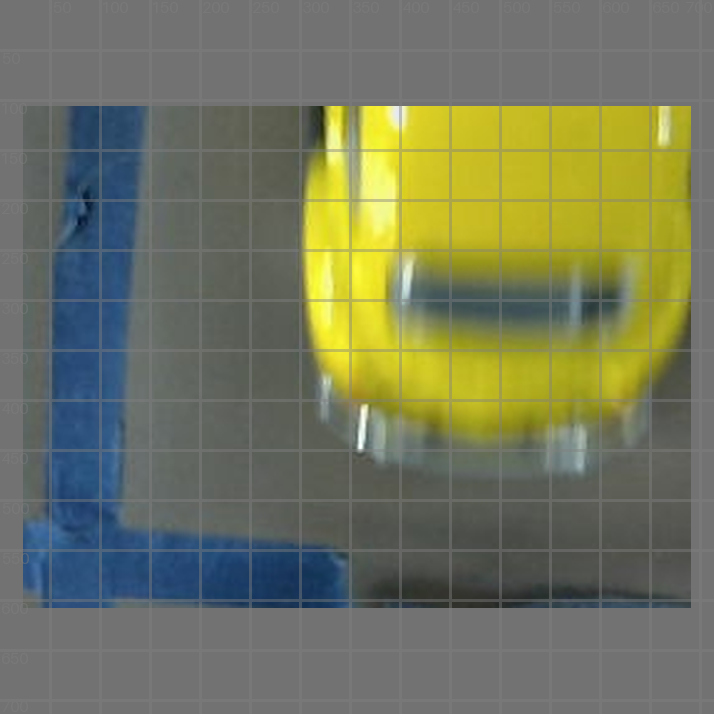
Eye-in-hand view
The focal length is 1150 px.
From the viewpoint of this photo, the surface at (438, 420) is 13.0 cm away.
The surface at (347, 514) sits 16.6 cm from the camera.
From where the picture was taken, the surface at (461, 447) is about 13.2 cm away.
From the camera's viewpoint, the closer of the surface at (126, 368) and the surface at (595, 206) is the surface at (595, 206).
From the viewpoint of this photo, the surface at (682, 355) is 16.1 cm away.
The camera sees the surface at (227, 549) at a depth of 16.6 cm.
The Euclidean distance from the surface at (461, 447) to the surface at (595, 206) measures 3.1 cm.
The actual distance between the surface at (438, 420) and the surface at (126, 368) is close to 5.3 cm.
